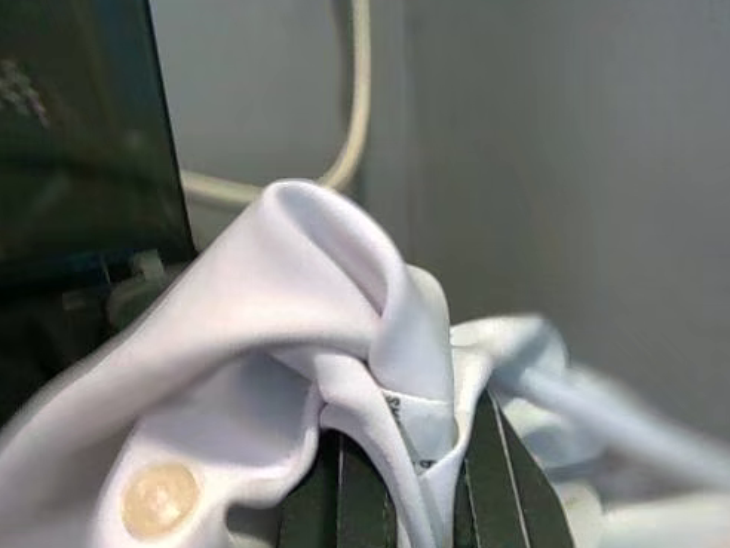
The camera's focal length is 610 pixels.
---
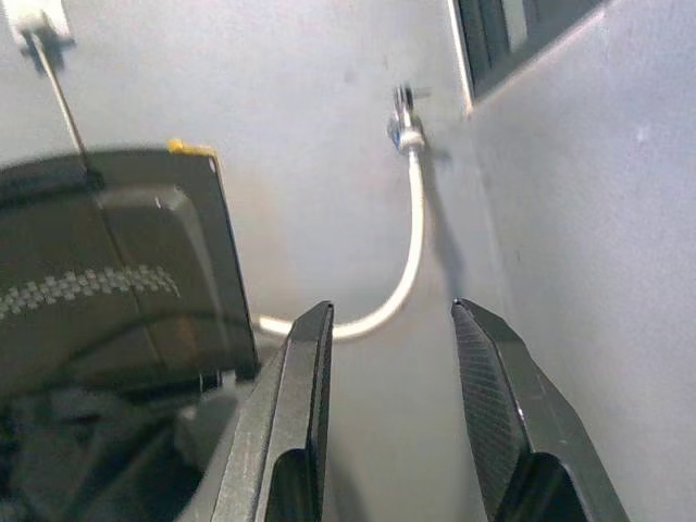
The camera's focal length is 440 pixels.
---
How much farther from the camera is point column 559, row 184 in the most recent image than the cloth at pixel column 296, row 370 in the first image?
45.1cm
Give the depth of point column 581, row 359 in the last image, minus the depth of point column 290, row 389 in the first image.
46.4cm
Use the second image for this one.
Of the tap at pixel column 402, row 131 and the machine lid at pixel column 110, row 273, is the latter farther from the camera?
no
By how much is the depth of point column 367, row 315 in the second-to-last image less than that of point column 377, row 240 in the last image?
58.7cm
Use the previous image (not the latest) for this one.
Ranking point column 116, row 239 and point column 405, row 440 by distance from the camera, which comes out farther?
point column 116, row 239
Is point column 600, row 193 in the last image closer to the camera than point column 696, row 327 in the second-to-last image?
yes
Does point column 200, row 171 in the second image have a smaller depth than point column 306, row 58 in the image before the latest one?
yes
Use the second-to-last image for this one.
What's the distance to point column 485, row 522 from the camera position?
6.7cm
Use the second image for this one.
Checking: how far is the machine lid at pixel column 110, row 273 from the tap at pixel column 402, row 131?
41.9cm
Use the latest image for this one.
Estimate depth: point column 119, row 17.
60.2cm
